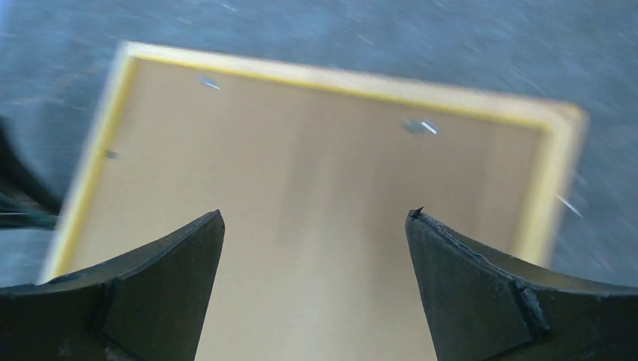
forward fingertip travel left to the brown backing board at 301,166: 11.1 cm
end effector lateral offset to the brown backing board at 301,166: 1.3 cm left
